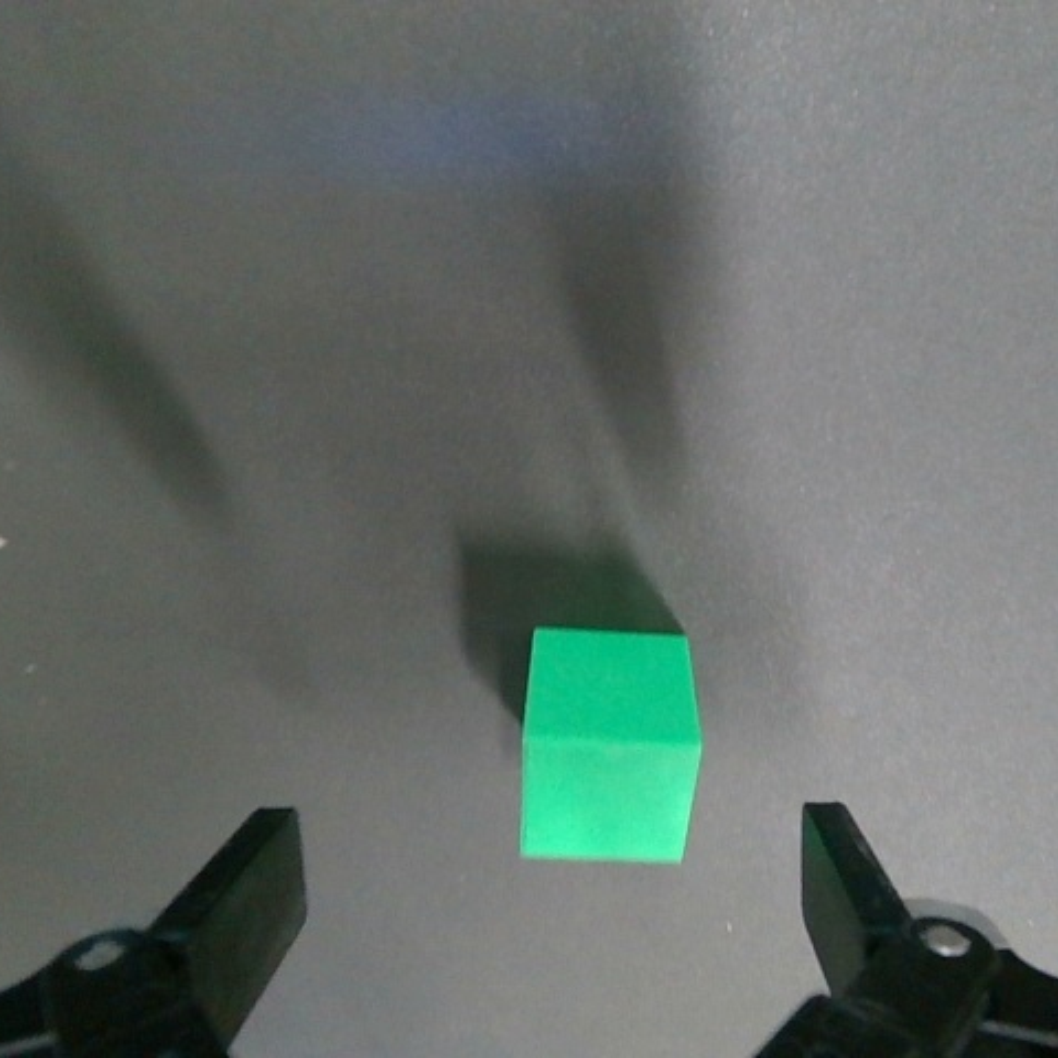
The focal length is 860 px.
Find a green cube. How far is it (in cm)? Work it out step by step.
Pixel: (609, 710)
Edges: (608, 857), (615, 631)
Span in the image = √((615 - 608)² + (857 - 631)²) = 226 px
Actual span ≈ 4.8 cm
Distance = focal length × actual span / span in the image = 860 × 4.8 / 226 = 18.3 cm
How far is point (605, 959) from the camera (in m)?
0.26
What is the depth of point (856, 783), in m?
0.22
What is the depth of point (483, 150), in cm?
14.1
